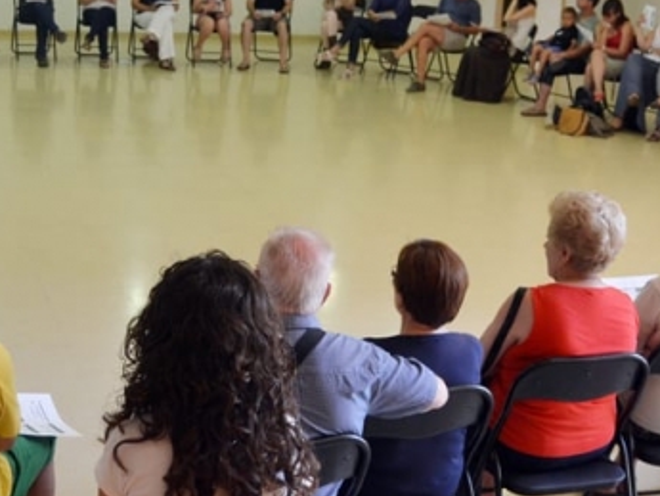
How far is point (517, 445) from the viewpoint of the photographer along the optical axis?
3.36 m

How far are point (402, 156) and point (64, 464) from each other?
5398 millimetres

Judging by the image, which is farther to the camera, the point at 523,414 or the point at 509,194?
the point at 509,194

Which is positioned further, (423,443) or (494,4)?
(494,4)

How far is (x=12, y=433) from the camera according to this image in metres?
2.79

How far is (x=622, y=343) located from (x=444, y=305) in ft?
1.96

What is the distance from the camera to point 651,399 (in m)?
3.59

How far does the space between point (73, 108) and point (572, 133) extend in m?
3.82

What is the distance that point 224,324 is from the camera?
2.11 meters

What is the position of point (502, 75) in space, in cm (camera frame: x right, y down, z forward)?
(150, -150, 1182)

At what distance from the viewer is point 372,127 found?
33.3 ft

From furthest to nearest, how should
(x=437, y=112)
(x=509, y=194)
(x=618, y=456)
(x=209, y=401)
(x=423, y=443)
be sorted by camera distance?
1. (x=437, y=112)
2. (x=509, y=194)
3. (x=618, y=456)
4. (x=423, y=443)
5. (x=209, y=401)

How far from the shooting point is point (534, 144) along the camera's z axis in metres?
9.88

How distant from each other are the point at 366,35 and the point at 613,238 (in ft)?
32.4

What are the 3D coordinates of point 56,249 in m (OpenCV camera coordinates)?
(-1.27, 0.01, 6.23)

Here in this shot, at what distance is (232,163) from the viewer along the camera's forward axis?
8402mm

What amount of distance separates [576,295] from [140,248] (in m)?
3.36

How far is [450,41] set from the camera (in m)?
12.8

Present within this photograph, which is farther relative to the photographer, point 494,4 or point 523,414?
point 494,4

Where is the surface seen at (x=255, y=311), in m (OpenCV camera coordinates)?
(-0.12, 0.10, 2.15)

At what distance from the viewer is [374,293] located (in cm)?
586

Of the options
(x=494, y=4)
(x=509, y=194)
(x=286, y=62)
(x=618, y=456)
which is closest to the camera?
(x=618, y=456)

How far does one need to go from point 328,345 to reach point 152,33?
10.4 meters
